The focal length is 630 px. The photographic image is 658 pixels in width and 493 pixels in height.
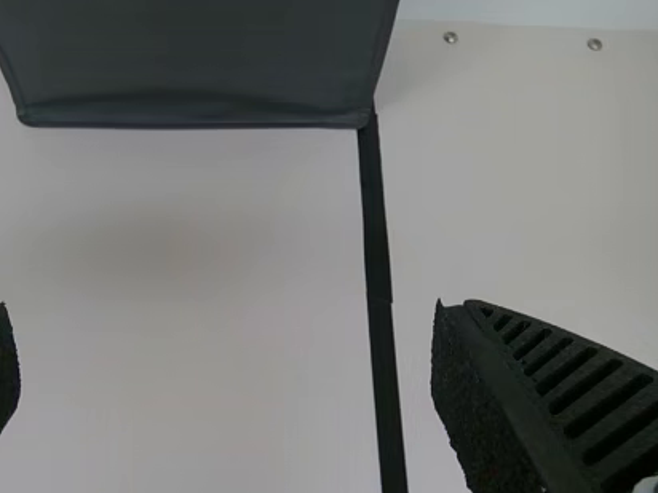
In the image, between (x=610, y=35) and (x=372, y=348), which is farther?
(x=610, y=35)

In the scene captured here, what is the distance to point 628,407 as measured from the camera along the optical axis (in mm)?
84

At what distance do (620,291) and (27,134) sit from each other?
494 mm

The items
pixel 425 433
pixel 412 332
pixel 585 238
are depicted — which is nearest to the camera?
pixel 425 433

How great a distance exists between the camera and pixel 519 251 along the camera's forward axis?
1.680ft

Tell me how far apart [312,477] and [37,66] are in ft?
1.183

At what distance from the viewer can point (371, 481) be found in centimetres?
41.3

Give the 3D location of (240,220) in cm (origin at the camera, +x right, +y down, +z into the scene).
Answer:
(-7.0, -2.0, 49.2)

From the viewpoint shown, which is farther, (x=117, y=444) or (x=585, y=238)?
(x=585, y=238)

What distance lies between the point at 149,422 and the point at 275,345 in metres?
0.103

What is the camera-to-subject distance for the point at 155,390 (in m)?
0.421

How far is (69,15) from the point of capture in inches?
16.30

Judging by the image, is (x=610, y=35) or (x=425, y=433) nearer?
(x=425, y=433)

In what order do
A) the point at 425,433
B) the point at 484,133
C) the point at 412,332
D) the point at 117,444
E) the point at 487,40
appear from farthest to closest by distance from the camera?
1. the point at 487,40
2. the point at 484,133
3. the point at 412,332
4. the point at 425,433
5. the point at 117,444

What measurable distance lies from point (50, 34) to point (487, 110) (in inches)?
14.46

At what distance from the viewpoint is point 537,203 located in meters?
0.536

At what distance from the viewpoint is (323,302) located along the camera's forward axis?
0.469 meters

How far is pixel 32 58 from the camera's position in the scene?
1.487ft

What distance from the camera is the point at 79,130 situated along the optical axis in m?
0.514

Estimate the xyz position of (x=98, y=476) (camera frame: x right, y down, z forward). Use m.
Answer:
(-0.150, 0.150, 0.389)

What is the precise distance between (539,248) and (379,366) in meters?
0.168

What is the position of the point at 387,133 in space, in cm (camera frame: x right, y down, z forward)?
(4.9, -9.7, 55.2)

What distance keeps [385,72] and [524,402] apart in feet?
1.735
